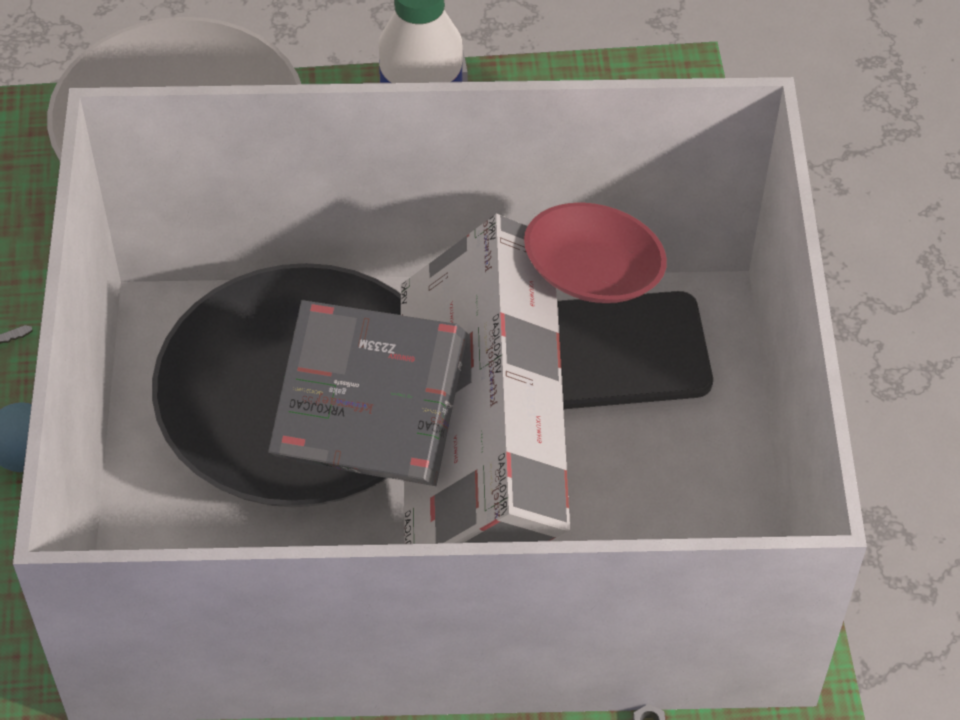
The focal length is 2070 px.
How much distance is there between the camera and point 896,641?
2.183m

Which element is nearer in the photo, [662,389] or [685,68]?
[662,389]

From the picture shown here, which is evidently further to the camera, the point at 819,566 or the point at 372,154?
the point at 372,154

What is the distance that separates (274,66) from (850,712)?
547 mm

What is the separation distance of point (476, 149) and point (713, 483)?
0.235 metres

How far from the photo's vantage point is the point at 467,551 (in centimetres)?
96.9

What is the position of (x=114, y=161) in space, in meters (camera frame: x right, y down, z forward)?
(-0.208, -0.113, 1.178)

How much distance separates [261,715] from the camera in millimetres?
1102

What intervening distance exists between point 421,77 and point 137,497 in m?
0.301

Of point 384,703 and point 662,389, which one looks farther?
point 662,389

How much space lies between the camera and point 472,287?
111.7 centimetres

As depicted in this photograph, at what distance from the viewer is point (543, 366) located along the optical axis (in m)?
1.092

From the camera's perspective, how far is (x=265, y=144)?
1.170 metres

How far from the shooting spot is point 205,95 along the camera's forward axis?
1136mm

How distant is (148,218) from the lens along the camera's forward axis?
48.06 inches

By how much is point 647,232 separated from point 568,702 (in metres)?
0.259

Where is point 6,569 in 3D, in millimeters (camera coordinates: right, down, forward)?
(-265, 117, 1156)
